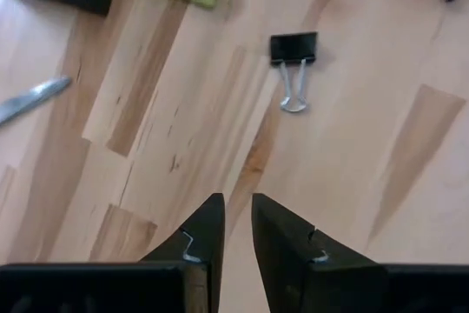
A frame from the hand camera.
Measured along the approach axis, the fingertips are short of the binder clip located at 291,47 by 0.126m.
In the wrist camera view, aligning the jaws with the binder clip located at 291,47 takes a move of 0.044m to the right and 0.062m up.
